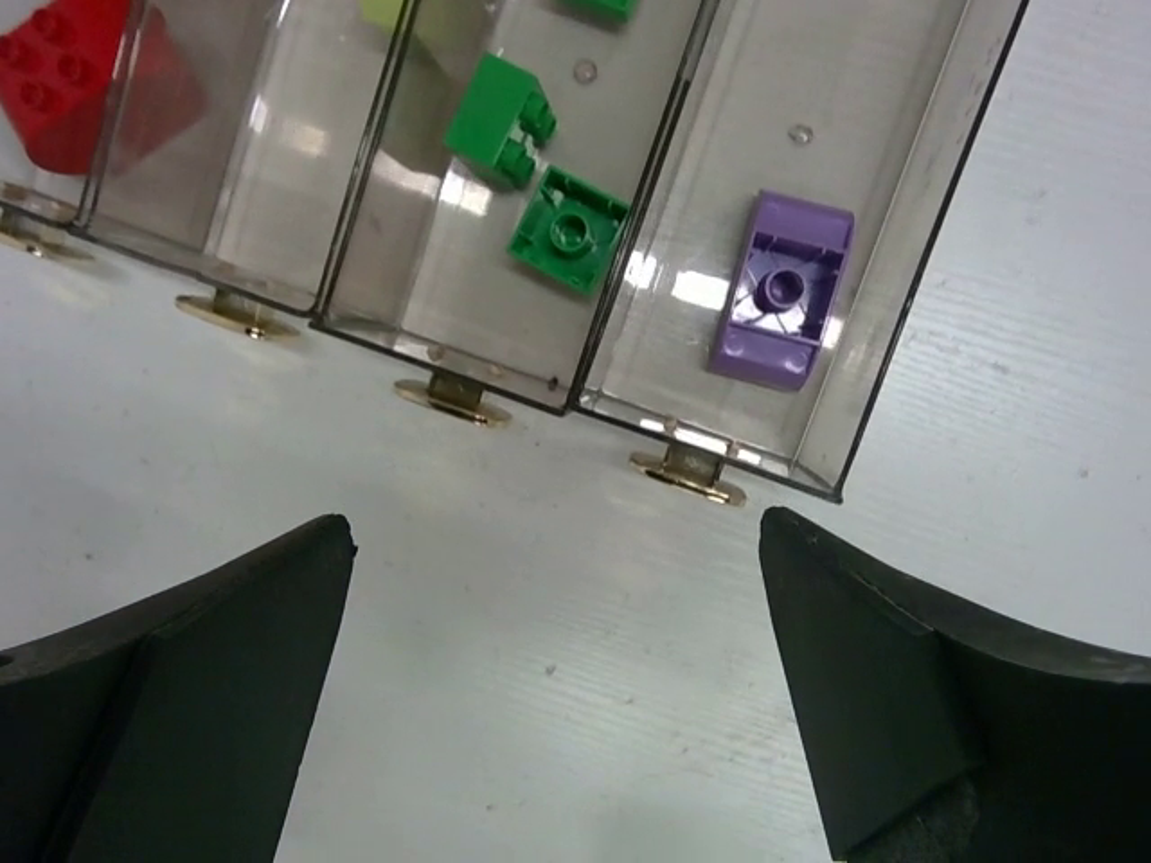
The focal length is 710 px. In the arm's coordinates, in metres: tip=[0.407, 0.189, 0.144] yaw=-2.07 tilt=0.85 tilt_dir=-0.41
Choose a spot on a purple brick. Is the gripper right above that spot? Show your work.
Purple brick: pixel (783, 288)
Spot straight below the gripper: (600, 479)
Gap right in the picture ≈ 0.063 m
Gap up in the picture ≈ 0.064 m
Picture right, in the arm's axes = (cos(yaw), sin(yaw)) = (cos(-2.07), sin(-2.07)) = (-0.479, -0.878)
Picture up, in the arm's axes = (-sin(yaw), cos(yaw)) = (0.878, -0.479)
Move = gap right × picture right + gap up × picture up = 0.063 × (-0.479, -0.878) + 0.064 × (0.878, -0.479) = (0.026, -0.086) m
Target = tip + move = (0.407, 0.189) + (0.026, -0.086) = (0.433, 0.103) m
Distance to move = √(0.026² + (-0.086)²) = 0.090 m
Lined up (within 0.02 m)? 0.090 ≥ 0.02, so no
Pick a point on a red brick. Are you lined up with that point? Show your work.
Red brick: pixel (81, 81)
Spot straight below the gripper: (600, 479)
Gap right in the picture ≈ -0.165 m
Gap up in the picture ≈ 0.135 m
Picture right, in the arm's axes = (cos(yaw), sin(yaw)) = (cos(-2.07), sin(-2.07)) = (-0.479, -0.878)
Picture up, in the arm's axes = (-sin(yaw), cos(yaw)) = (0.878, -0.479)
Move = gap right × picture right + gap up × picture up = -0.165 × (-0.479, -0.878) + 0.135 × (0.878, -0.479) = (0.198, 0.080) m
Target = tip + move = (0.407, 0.189) + (0.198, 0.080) = (0.605, 0.269) m
Distance to move = √(0.198² + 0.080²) = 0.214 m
Lined up (within 0.02 m)? 0.214 ≥ 0.02, so no
